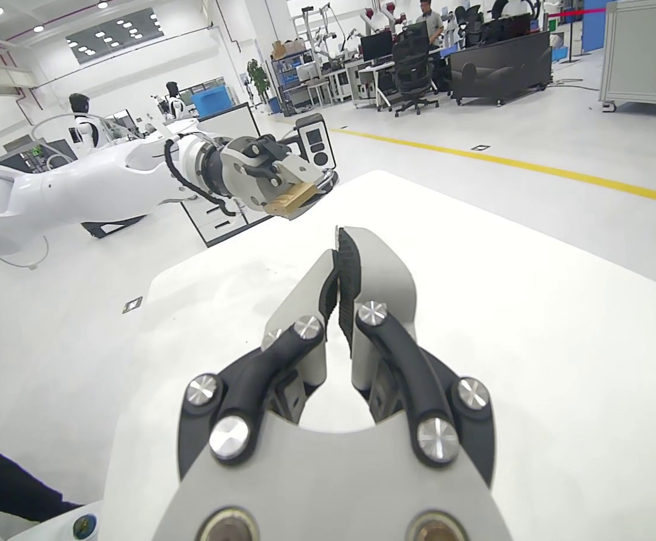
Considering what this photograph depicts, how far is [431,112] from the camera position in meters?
4.029

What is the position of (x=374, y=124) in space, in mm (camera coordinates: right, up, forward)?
(799, 2421, 4438)

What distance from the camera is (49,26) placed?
4330 mm

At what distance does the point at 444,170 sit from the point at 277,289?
230.7cm

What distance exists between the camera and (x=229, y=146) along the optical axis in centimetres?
26.5

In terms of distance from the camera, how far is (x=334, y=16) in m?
5.513

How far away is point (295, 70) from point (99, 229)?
4.858 m

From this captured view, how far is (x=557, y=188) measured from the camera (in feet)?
5.337

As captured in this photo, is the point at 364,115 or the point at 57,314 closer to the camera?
the point at 57,314

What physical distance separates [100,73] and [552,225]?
776.1 cm

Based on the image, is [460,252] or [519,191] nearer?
[460,252]

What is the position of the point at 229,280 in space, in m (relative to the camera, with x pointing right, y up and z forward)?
(-0.183, -0.018, 0.529)

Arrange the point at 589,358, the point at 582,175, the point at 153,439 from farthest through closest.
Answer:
the point at 582,175 > the point at 153,439 > the point at 589,358

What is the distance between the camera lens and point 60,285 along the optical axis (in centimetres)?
296.6

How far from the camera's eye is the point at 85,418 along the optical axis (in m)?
1.434

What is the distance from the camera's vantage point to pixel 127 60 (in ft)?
16.561

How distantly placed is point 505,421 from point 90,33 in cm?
818.2

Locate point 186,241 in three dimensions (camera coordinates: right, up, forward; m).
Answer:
(-1.458, 0.307, 2.871)

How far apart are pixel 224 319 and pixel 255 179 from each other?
261 millimetres

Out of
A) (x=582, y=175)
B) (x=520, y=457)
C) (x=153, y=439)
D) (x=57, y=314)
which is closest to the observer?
(x=520, y=457)

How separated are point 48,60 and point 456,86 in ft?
25.085

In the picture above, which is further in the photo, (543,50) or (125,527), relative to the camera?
(543,50)

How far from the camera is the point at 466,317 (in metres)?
0.314
